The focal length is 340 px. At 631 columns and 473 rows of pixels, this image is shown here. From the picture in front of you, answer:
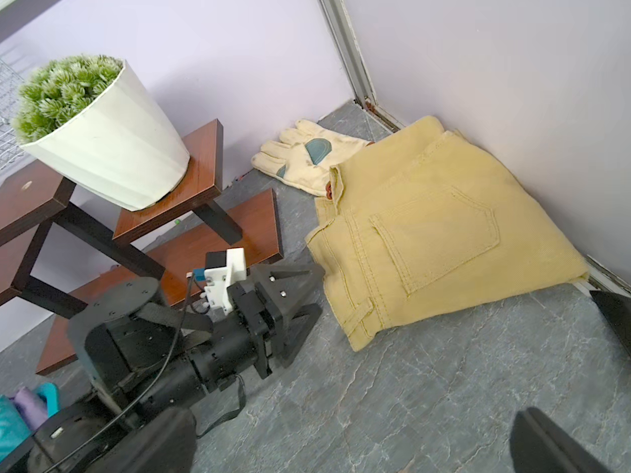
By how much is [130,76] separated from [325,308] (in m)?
0.335

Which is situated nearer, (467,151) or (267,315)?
(267,315)

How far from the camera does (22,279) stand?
0.483 meters

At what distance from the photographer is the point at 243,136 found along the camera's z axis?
71.7 centimetres

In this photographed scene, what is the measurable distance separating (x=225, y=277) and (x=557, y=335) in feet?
1.163

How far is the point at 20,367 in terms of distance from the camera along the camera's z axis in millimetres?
653

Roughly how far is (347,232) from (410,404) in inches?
8.40

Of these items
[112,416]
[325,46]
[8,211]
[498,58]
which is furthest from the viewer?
[325,46]

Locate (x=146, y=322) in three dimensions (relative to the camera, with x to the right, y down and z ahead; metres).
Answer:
(-0.139, 0.068, 0.296)

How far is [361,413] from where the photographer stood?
35.6 cm

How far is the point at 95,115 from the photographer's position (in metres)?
0.353

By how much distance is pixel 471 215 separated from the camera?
392 millimetres

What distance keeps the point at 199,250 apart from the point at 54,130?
29.1 centimetres

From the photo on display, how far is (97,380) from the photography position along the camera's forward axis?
0.291 m

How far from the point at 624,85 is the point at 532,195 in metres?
0.180

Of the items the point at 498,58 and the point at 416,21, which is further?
the point at 416,21

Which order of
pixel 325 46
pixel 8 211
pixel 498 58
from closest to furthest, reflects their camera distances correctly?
pixel 498 58 < pixel 8 211 < pixel 325 46

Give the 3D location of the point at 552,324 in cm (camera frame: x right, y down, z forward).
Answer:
(24.2, 8.4, 32.3)

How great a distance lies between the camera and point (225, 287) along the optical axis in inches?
15.21

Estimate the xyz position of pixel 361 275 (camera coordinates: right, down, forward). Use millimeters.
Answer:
(59, 45, 413)

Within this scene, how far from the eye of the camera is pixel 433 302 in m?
0.359

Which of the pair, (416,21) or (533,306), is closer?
(533,306)

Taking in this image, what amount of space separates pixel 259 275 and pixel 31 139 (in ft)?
0.825
